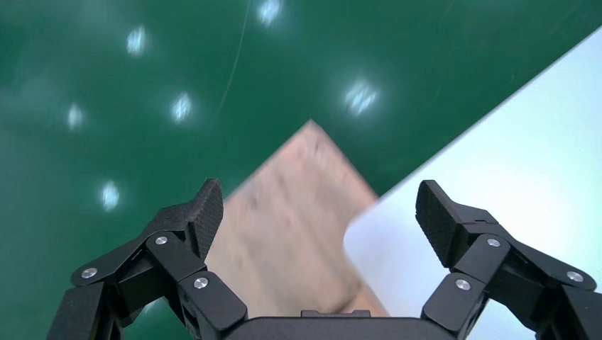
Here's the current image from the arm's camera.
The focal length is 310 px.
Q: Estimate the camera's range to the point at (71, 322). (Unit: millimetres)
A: 75
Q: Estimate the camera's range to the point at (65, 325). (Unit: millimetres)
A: 74
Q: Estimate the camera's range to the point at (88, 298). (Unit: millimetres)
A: 82
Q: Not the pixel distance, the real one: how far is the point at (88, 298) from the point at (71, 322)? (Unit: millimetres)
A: 8
